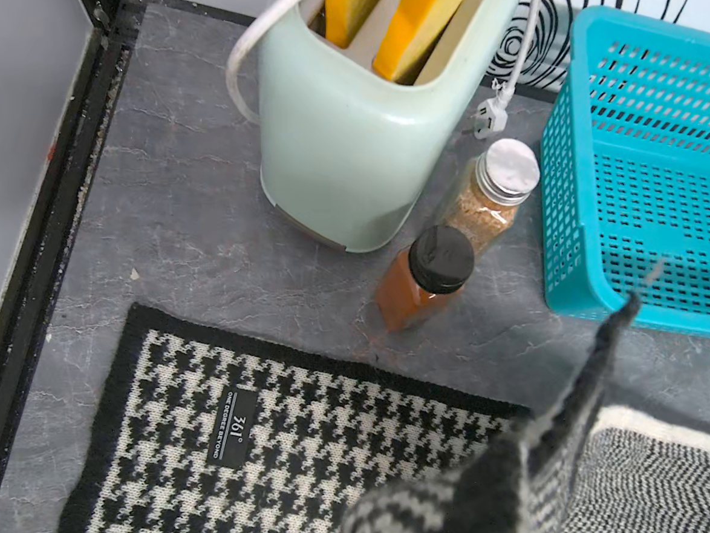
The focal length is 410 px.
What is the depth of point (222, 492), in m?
0.307
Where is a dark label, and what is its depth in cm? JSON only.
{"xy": [237, 408], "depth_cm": 32.0}
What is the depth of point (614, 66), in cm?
37.6
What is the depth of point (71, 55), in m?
0.392
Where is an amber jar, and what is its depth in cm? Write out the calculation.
Pixel: (495, 184)
Edge pixels: (461, 175), (517, 210)
Span in the image = sqrt((517 - 461)^2 + (210 - 175)^2) = 66 px
True span: about 4.8 cm
Distance from the camera = focal length * true span / span in the image = 410 * 4.8 / 66 = 29.8 cm
